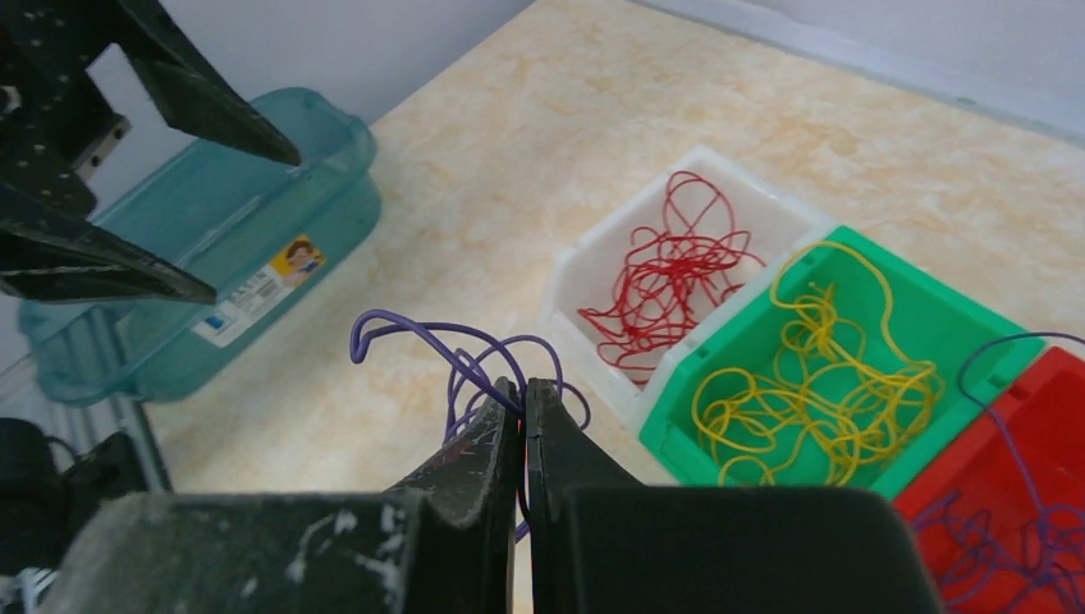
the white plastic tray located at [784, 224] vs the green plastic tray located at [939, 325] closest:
the green plastic tray
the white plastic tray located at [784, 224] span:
185 mm
